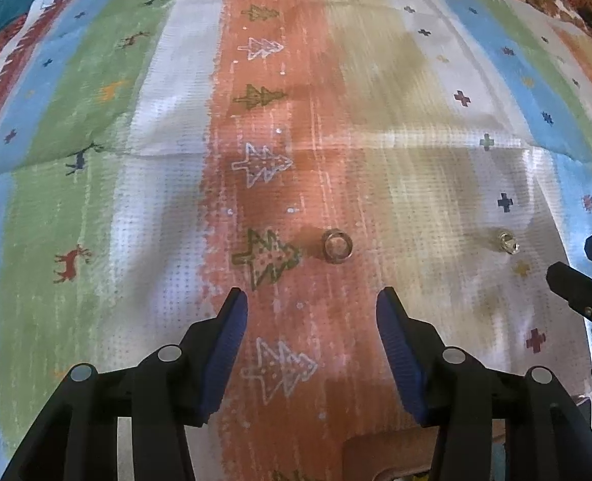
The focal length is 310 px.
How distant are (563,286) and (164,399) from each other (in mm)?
181

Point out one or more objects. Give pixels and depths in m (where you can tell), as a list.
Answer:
- striped cloth [101,188]: 0.191 m
- plain band ring [338,246]

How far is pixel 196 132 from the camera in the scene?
0.703 ft

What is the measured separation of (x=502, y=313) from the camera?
185 mm

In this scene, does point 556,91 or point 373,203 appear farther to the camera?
point 556,91

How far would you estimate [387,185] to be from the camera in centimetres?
21.2

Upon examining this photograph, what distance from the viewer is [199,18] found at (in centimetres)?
26.2

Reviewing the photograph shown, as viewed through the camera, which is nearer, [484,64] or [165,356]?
[165,356]

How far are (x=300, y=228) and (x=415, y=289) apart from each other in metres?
0.085

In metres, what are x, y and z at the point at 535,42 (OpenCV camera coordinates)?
(0.412, -0.336, 0.337)

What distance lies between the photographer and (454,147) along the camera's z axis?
22.5 cm

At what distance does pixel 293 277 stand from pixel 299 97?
14.4 centimetres

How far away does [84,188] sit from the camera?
7.49 inches

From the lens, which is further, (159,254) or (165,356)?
(159,254)

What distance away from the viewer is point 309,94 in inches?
9.25

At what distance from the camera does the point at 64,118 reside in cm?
21.2

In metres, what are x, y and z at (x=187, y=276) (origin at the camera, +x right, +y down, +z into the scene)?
(-0.065, 0.022, 0.179)

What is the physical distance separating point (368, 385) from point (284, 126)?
0.612 ft
